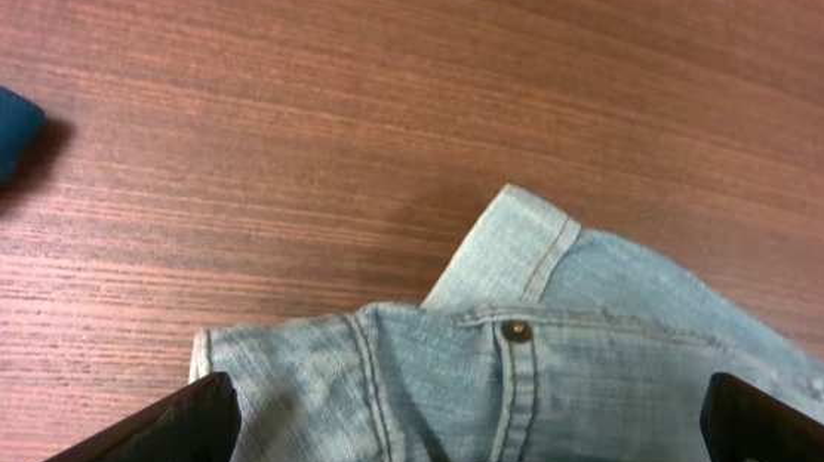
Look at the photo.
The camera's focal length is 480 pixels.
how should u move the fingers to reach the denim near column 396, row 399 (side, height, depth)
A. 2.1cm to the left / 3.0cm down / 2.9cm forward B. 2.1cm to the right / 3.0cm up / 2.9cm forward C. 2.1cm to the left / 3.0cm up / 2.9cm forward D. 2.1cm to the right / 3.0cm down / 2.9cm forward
A. 2.1cm to the left / 3.0cm down / 2.9cm forward

